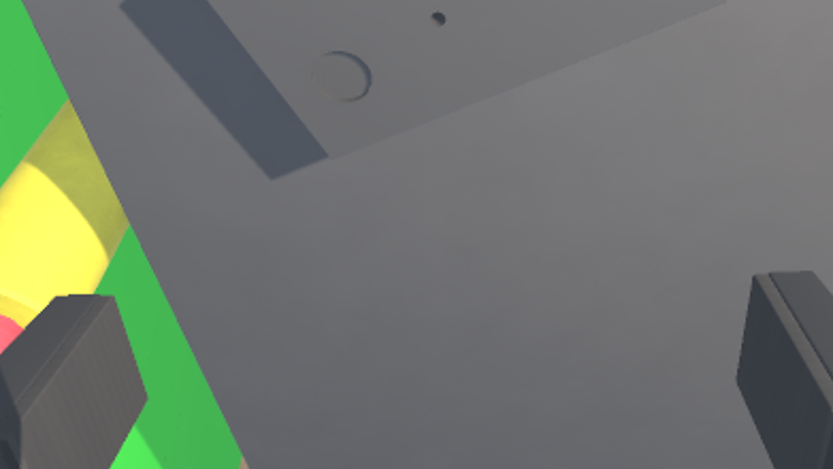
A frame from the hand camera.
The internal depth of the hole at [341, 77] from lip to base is 0.3 cm.
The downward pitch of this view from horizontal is 45°.
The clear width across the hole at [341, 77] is 2.7 cm.
